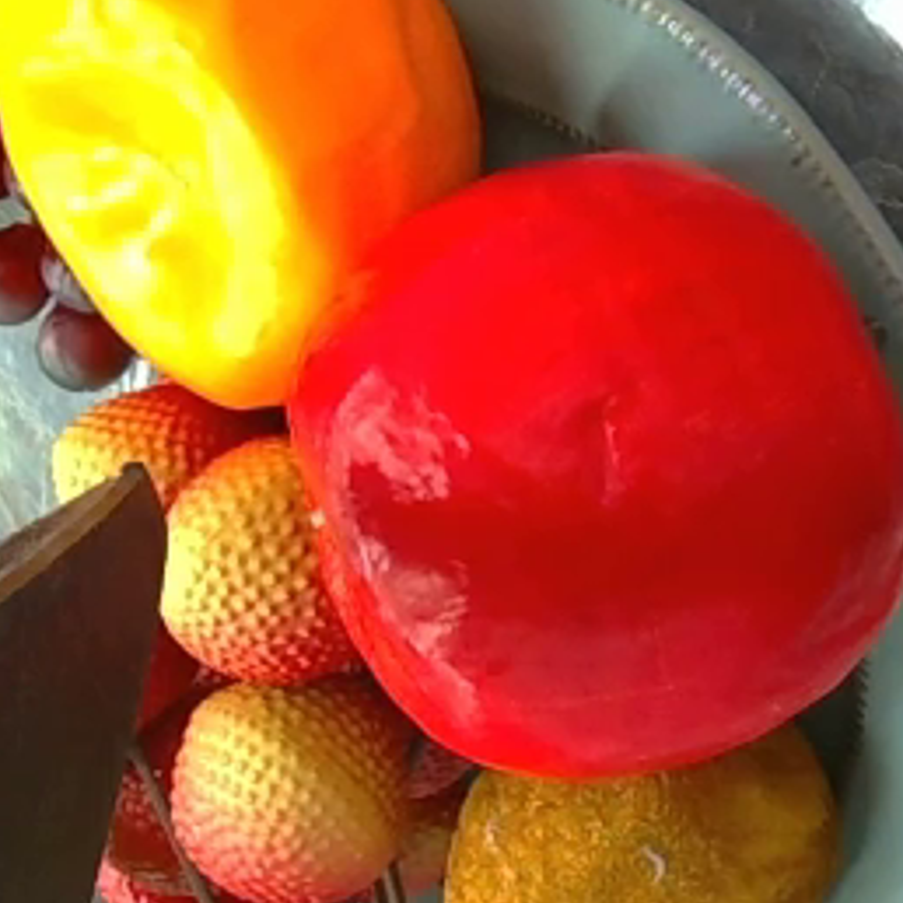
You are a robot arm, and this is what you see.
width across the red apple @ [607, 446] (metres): 0.067
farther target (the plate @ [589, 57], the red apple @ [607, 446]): plate
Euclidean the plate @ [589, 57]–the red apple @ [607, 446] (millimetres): 76
